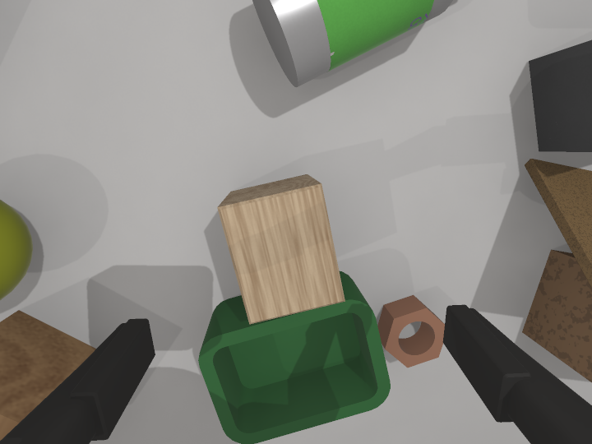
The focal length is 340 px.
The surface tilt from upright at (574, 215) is 39°.
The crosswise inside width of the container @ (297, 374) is 1.9 in.
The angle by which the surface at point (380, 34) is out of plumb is 24°.
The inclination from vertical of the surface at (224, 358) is 0°.
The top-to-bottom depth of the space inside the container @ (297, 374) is 1.2 in.
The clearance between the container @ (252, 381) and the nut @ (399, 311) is 0.2 in.
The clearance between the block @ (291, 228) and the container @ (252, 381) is 0.2 in.
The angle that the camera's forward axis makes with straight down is 13°.
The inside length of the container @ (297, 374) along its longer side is 2.8 in.
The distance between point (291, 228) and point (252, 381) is 4.4 in.
